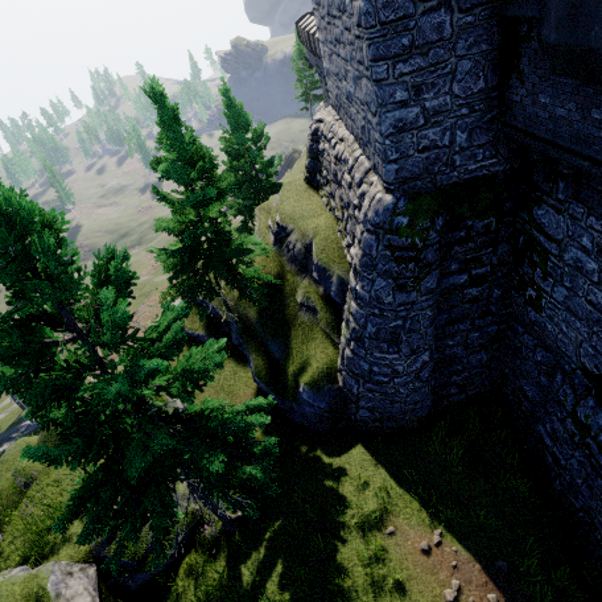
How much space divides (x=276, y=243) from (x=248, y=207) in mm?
16320

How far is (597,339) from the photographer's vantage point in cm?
1002

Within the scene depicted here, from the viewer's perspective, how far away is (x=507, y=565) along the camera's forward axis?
10.3m

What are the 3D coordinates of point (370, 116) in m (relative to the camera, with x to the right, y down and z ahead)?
(1.83, -4.80, 11.34)

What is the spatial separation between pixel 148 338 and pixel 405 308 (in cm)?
706

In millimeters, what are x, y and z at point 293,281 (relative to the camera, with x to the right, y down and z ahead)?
(-304, -775, 18165)

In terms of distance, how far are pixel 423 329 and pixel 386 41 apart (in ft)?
24.4

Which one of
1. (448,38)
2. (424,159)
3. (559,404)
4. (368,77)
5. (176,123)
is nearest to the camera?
(448,38)

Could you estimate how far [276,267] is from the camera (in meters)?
19.3

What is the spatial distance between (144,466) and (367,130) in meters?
10.2

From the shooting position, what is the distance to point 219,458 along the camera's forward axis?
8528mm

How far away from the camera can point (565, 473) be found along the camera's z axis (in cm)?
1175

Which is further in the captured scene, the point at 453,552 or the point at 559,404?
the point at 559,404

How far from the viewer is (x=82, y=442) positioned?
26.9ft

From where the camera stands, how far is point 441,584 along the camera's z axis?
10.2 meters

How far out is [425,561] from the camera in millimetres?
10693

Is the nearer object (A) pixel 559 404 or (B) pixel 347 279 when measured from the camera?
(A) pixel 559 404

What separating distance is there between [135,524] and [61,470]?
468 inches

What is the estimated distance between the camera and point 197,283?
16783 mm

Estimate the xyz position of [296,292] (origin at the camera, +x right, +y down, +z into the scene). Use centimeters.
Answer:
(-19, -32, 1789)

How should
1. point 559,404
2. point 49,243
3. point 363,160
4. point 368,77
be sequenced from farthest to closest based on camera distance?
point 363,160 → point 559,404 → point 368,77 → point 49,243

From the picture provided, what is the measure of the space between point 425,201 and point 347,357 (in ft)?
18.1

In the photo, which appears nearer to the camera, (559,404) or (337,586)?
(337,586)
